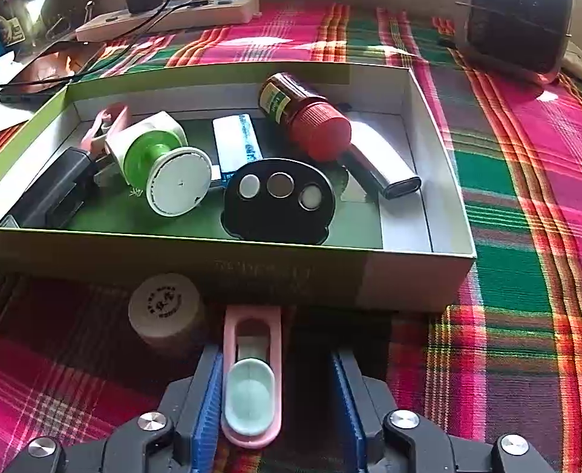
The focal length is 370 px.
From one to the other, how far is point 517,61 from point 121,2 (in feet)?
2.112

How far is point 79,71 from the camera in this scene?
311 millimetres

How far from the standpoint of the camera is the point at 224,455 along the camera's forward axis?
0.104 meters

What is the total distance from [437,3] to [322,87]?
1.256 ft

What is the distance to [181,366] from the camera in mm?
125

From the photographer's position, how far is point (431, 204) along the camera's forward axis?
16.2 centimetres

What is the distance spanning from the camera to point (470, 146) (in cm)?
21.4

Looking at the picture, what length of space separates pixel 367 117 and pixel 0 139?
31.4 centimetres

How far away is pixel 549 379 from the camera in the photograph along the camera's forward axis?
0.114m

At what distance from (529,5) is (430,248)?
0.940ft

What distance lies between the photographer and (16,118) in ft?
0.827

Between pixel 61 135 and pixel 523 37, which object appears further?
pixel 523 37

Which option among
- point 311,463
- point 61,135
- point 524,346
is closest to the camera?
point 311,463

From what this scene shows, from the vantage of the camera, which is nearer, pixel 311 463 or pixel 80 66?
pixel 311 463

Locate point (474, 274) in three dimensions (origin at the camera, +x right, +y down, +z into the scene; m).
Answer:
(0.081, 0.016, 0.150)

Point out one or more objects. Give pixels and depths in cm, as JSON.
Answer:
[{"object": "green-and-white spool", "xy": [161, 166], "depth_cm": 14.9}, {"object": "round beige cap", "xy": [167, 314], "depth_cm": 12.0}, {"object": "black disc holder", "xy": [279, 202], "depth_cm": 15.3}, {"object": "green box", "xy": [215, 268], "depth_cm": 12.8}, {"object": "red-capped bottle", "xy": [306, 117], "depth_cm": 18.0}, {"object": "small black heater", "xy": [518, 11], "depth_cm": 25.2}]

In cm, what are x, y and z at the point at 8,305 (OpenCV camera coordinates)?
(-13.8, 3.2, 14.2)

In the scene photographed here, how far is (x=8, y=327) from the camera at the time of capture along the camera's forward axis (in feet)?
0.438
